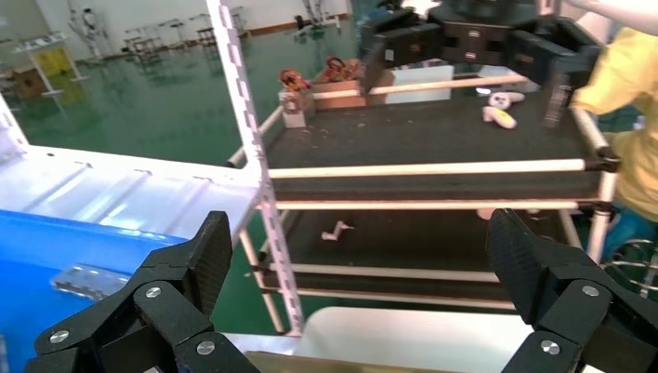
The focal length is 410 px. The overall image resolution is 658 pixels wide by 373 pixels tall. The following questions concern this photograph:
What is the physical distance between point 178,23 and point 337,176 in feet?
19.710

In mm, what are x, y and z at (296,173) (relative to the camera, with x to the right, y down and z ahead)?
(-98, -38, 1215)

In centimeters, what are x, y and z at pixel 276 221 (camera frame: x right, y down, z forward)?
(-9.2, 6.3, 71.4)

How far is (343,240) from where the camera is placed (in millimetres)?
1601

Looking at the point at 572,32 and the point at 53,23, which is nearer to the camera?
the point at 572,32

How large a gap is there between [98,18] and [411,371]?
7.144m

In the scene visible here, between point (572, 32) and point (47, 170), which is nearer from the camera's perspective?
point (572, 32)

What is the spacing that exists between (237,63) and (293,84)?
1113 millimetres

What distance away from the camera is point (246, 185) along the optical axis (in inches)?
26.25

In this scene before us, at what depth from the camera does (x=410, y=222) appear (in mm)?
1633

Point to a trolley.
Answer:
(424,160)

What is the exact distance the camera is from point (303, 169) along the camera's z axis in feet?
3.956

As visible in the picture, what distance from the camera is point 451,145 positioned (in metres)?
1.300

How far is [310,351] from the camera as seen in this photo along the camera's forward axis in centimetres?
73.2

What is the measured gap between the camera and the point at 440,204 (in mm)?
1121

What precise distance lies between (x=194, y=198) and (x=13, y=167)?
0.370m

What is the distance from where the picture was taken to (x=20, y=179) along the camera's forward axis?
704mm

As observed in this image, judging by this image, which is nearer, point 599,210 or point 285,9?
point 599,210
